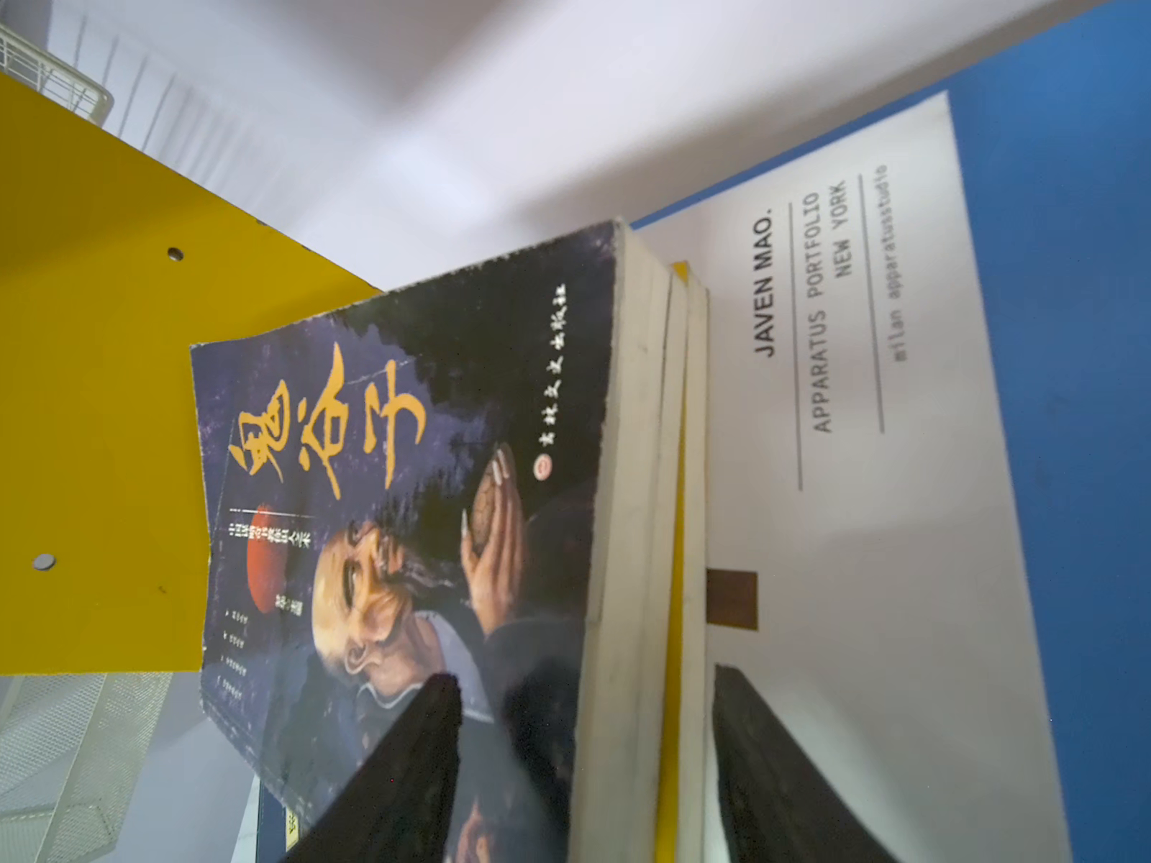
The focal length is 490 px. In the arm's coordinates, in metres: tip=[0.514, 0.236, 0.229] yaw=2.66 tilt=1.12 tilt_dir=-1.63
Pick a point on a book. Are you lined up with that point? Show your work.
Book: at (439, 436)
Spot straight below the gripper: (573, 694)
Gap right in the image ≈ -0.034 m
Gap up in the image ≈ 0.059 m
Image right, in the arm's axes = (cos(yaw), sin(yaw)) = (cos(2.66), sin(2.66)) = (-0.886, 0.463)
Image up, in the arm's axes = (-sin(yaw), cos(yaw)) = (-0.463, -0.886)
Move = gap right × image right + gap up × image up = -0.034 × (-0.886, 0.463) + 0.059 × (-0.463, -0.886) = (0.003, -0.068) m
New position = tip + move = (0.514, 0.236) + (0.003, -0.068) = (0.517, 0.168) m
Length of the move = √(0.003² + (-0.068)²) = 0.068 m
Lined up (within 0.02 m)? 0.068 ≥ 0.02, so no
